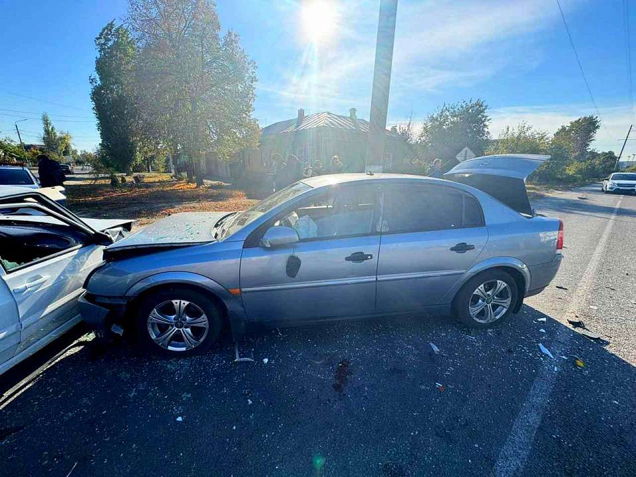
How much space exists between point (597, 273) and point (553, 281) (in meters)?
1.02

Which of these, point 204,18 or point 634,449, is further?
point 204,18

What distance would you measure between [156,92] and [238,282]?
55.1 ft

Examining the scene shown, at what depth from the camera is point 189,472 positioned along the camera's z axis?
5.32ft

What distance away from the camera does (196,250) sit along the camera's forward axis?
2363mm

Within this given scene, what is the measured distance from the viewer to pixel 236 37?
53.1ft

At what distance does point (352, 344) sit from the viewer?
2.76 metres

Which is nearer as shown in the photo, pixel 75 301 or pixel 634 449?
pixel 634 449

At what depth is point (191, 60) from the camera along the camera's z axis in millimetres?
14156

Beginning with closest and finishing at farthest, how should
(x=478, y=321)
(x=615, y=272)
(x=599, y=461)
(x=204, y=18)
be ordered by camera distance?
(x=599, y=461), (x=478, y=321), (x=615, y=272), (x=204, y=18)

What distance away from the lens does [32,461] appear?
165 cm

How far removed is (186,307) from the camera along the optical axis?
8.01 feet

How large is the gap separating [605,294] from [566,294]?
55 cm

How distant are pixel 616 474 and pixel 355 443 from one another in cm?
153

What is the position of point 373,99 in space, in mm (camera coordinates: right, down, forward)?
(1293, -3204, 6281)

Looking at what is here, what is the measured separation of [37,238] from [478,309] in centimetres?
491

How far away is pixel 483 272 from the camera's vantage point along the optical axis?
2902 mm

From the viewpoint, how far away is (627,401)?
211 centimetres

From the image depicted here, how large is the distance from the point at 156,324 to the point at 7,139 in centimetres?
7694

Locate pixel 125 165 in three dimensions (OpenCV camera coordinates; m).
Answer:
(-16.20, -6.11, 22.91)

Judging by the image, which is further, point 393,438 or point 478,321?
point 478,321

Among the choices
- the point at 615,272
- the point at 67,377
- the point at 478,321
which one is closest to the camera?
the point at 67,377

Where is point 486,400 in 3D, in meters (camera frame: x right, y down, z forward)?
(1.32, 1.27, 2.14)
